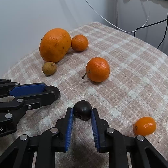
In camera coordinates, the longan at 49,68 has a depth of 7 inches.
